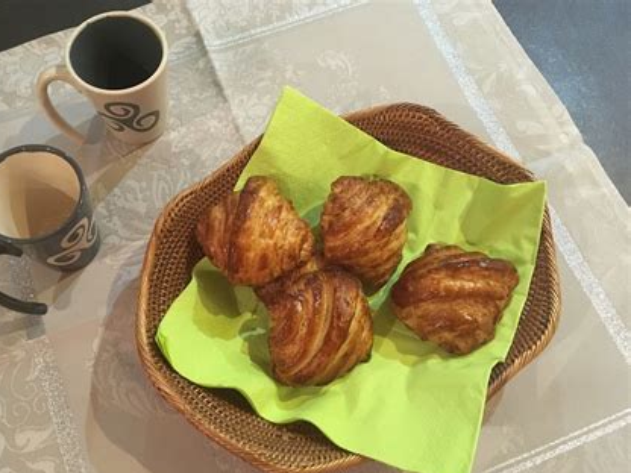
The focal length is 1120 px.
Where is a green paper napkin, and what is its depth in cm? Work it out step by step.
Position in the image: (399, 367)
Endpoints: (360, 131), (366, 455)
Size in the image = sqrt((366 - 360)**2 + (455 - 131)**2) = 324 px
Physical size ~ 25.3 cm
Distance = focal length * physical size / size in the image = 1120 * 25.3 / 324 = 87.5 cm
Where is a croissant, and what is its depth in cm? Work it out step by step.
Position in the image: (454, 296)
Endpoints: (392, 305), (514, 287)
Size in the image = sqrt((514 - 392)**2 + (305 - 287)**2) = 123 px
Physical size ~ 9.3 cm
Distance = focal length * physical size / size in the image = 1120 * 9.3 / 123 = 84.7 cm
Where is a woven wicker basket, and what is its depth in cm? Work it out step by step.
Position in the image: (185, 253)
Endpoints: (155, 384), (531, 175)
Size in the image = sqrt((531 - 155)**2 + (384 - 175)**2) = 430 px
Physical size ~ 33.1 cm
Distance = focal length * physical size / size in the image = 1120 * 33.1 / 430 = 86.2 cm
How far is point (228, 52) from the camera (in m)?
1.049
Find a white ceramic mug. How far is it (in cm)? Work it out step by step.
Position in the image: (116, 76)
Endpoints: (96, 15), (135, 143)
Size in the image = sqrt((135 - 96)**2 + (143 - 15)**2) = 134 px
Physical size ~ 11.2 cm
Distance = focal length * physical size / size in the image = 1120 * 11.2 / 134 = 93.6 cm
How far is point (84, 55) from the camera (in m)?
0.926
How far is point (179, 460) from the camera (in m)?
0.893
